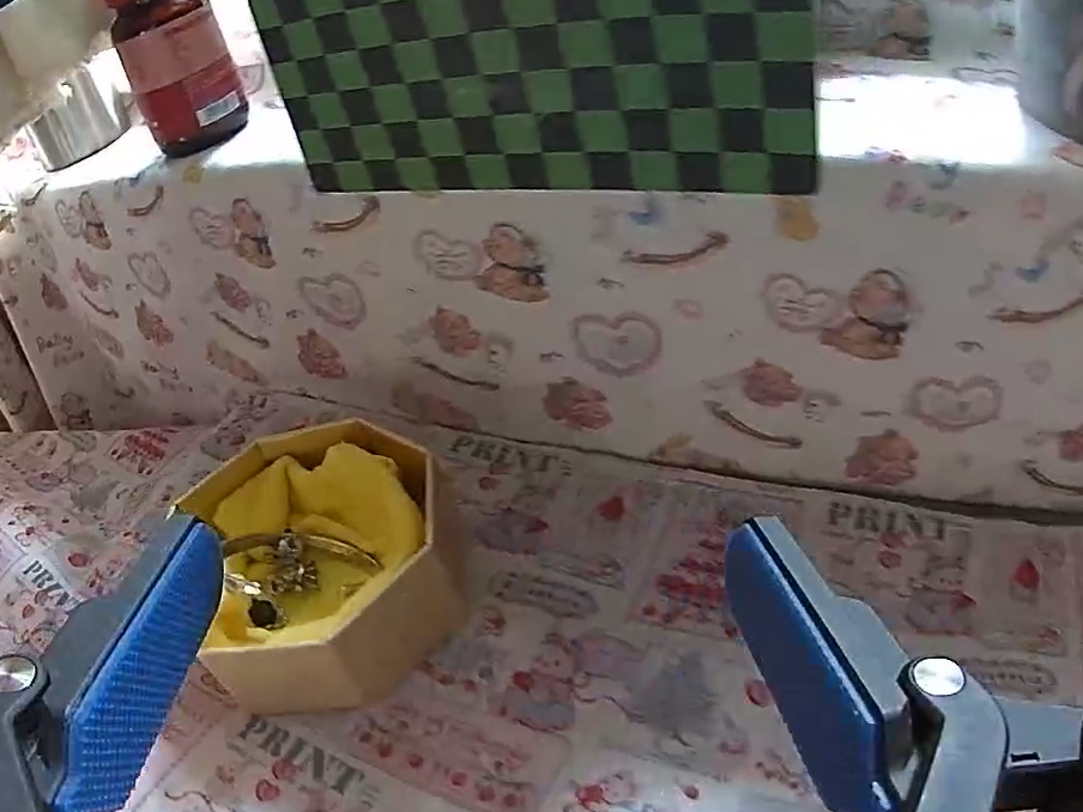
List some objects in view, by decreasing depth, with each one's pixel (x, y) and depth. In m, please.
- yellow cloth: [357, 496]; 0.294 m
- silver bracelet: [295, 570]; 0.281 m

